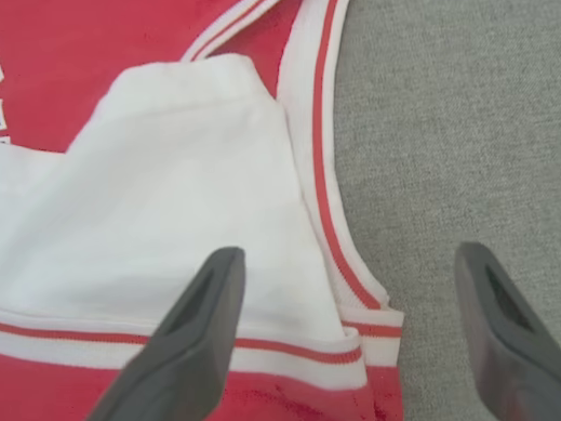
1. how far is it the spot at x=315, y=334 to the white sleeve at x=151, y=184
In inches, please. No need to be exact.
About 3 in apart.
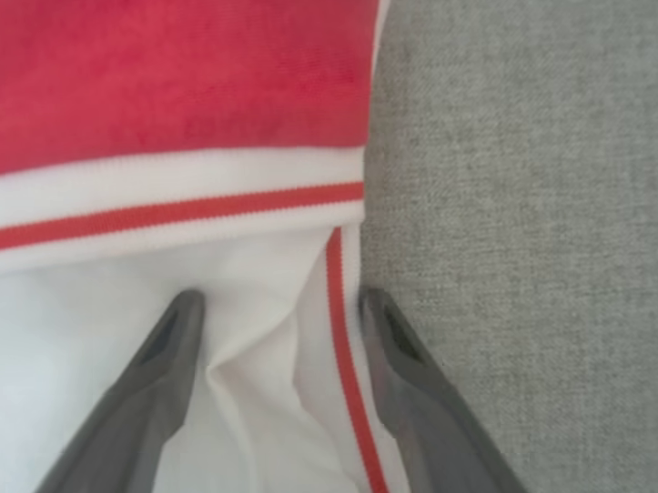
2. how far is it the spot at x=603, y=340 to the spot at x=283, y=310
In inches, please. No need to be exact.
About 3 in apart.
